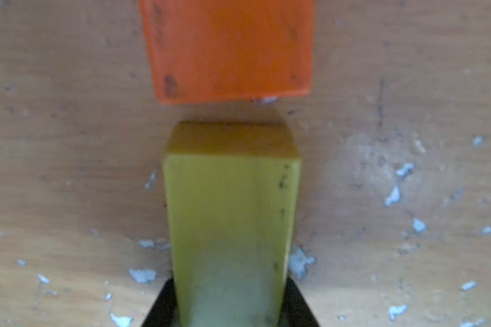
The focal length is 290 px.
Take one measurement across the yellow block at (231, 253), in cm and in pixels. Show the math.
Physical span ~ 2.8 cm
Endpoints: (171, 253), (288, 253)
Span in pixels = 288 - 171 = 117 px
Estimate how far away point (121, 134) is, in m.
0.072
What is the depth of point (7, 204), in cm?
8.2
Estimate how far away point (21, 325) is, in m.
0.105
